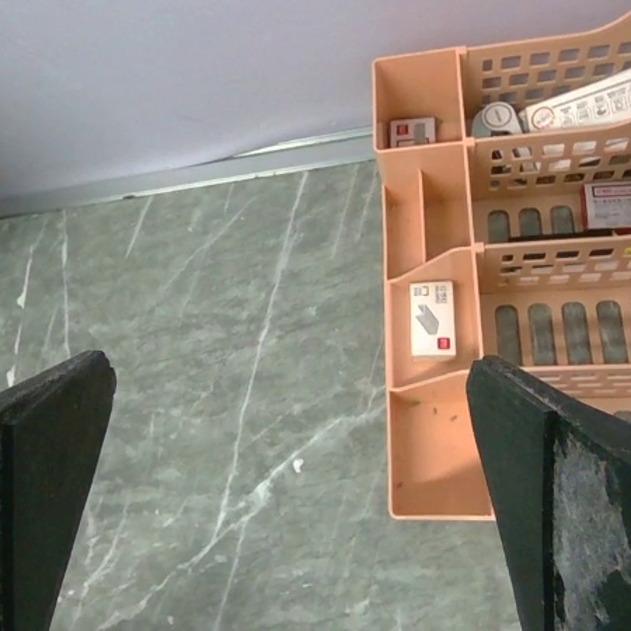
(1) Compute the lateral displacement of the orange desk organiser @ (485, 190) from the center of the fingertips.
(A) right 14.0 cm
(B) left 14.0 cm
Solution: A
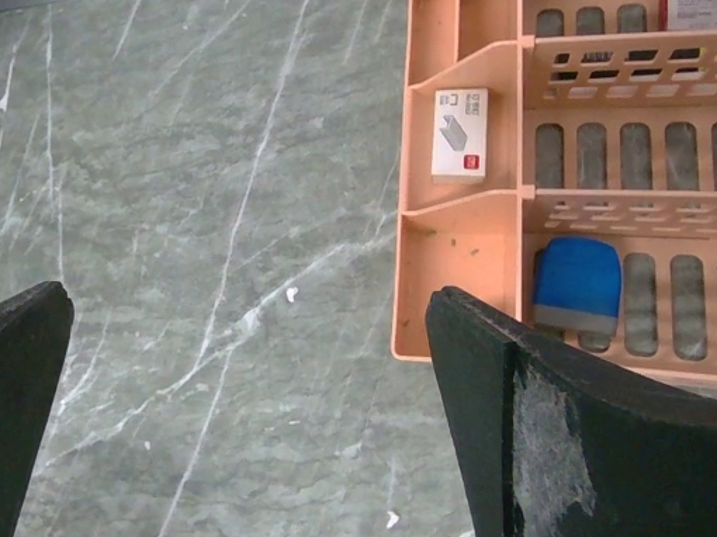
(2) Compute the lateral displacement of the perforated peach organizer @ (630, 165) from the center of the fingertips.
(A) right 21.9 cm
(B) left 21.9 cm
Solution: A
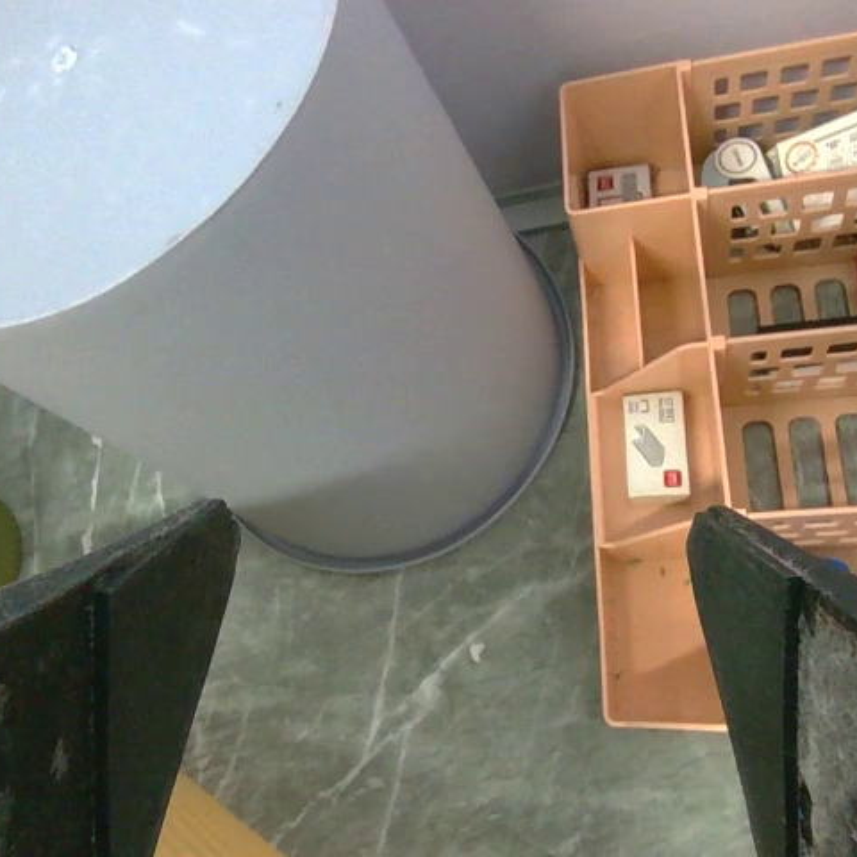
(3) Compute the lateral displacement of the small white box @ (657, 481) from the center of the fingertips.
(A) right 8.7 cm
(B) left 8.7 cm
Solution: A
